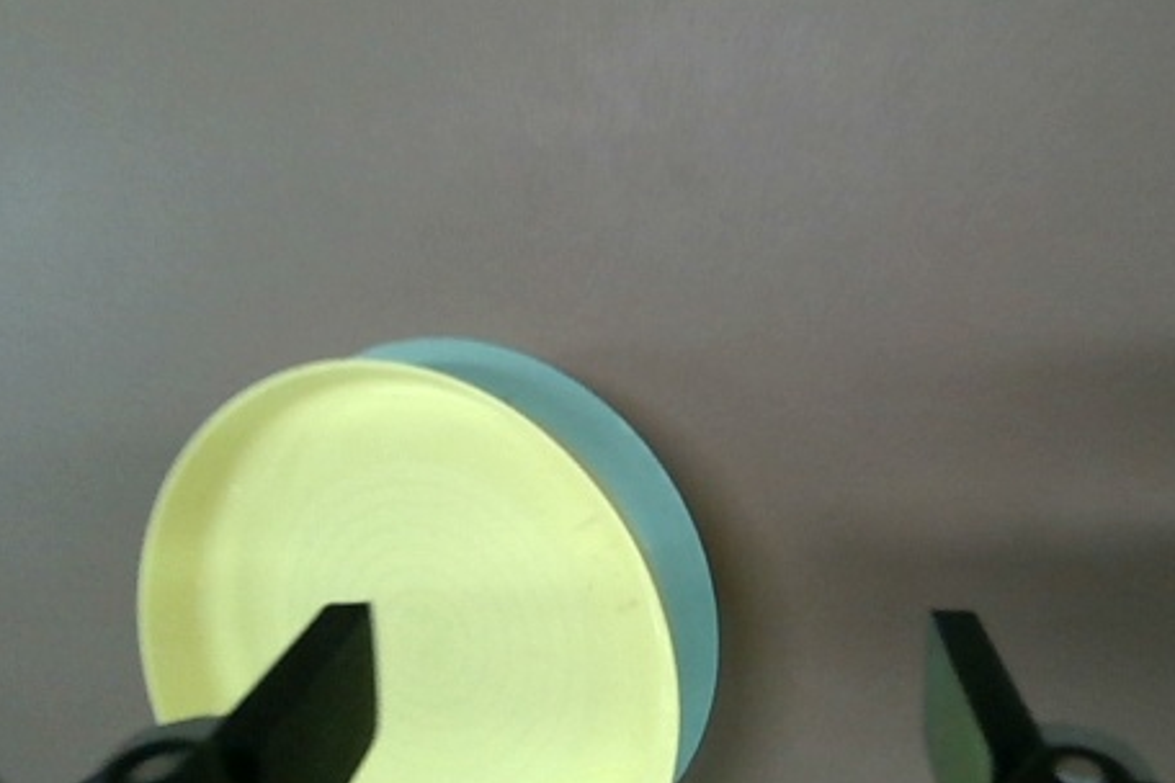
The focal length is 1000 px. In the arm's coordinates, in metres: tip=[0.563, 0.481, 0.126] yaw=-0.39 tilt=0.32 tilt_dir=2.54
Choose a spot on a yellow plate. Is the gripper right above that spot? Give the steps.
Yellow plate: at (374, 480)
Spot straight below the gripper: (825, 462)
Offset right in the image ≈ -0.133 m
Offset up in the image ≈ -0.007 m
Image right, in the arm's axes = (cos(yaw), sin(yaw)) = (cos(-0.39), sin(-0.39)) = (0.925, -0.380)
Image up, in the arm's axes = (-sin(yaw), cos(yaw)) = (0.380, 0.925)
Move = offset right · image right + offset up · image up = -0.133 · (0.925, -0.380) + (-0.007) · (0.380, 0.925) = (-0.126, 0.044) m
Goal = tip + move = (0.563, 0.481) + (-0.126, 0.044) = (0.437, 0.525) m
Length of the move = √((-0.126)² + 0.044²) = 0.133 m
Lined up (within 0.02 m)? 0.133 ≥ 0.02, so no
